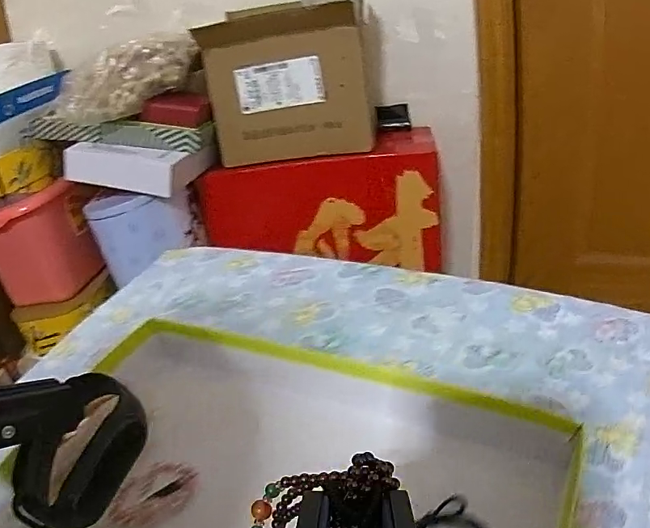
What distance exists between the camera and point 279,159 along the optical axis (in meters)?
0.800

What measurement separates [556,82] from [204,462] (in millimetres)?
821

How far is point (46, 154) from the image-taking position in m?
0.775

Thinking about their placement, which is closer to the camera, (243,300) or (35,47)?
(243,300)

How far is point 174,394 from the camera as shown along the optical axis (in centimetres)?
30.2

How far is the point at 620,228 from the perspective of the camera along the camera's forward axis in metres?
0.873

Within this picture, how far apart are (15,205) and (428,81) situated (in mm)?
749

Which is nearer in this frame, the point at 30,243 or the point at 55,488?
the point at 55,488

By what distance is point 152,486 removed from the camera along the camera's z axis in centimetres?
22.6

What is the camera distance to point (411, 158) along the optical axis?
2.507ft

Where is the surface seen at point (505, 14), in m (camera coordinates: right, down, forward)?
(0.296, -0.452, 0.750)

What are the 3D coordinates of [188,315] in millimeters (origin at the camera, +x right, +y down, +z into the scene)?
(-108, 38, 386)

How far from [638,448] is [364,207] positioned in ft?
2.088

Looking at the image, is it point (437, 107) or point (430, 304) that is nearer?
point (430, 304)

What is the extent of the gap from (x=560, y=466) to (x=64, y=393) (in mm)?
228

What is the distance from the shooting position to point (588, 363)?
273mm

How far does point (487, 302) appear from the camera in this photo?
340 millimetres

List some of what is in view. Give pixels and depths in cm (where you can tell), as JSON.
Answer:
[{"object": "box", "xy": [370, 378], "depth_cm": 25.3}, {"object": "dark beaded bracelet", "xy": [346, 487]}]
